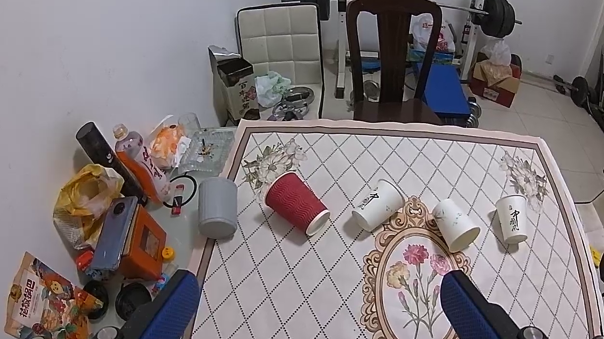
Prompt: On which side should I place a label so it stays clear of the plain white cup at pixel (458, 229), right or left?
Response: Left.

Prompt: If a visual-servo error is the plain white cup at pixel (458, 229)'s pixel position minus the red ribbed cup at pixel (287, 196)'s, does the x part of that error point left or right?
Response: Right.

